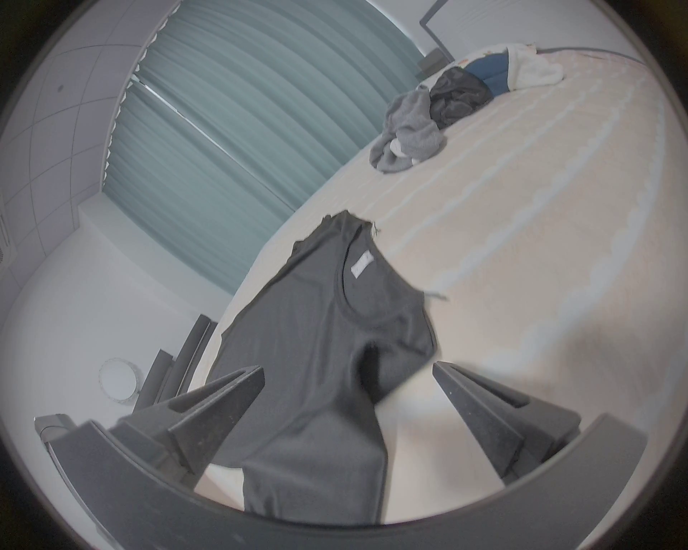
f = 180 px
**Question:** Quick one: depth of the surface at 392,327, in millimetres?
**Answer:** Approximately 140 millimetres.

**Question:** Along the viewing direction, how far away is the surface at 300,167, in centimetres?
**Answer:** The camera is 137.2 centimetres from the surface at 300,167.

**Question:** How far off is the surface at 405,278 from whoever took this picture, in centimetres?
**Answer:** It's roughly 16.6 centimetres from the lens.

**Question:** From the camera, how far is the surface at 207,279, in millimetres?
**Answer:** Roughly 2141 millimetres from the viewpoint.

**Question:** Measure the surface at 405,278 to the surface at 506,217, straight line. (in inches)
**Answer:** Roughly 4.1 inches.

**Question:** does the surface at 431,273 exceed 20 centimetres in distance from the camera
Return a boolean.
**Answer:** False

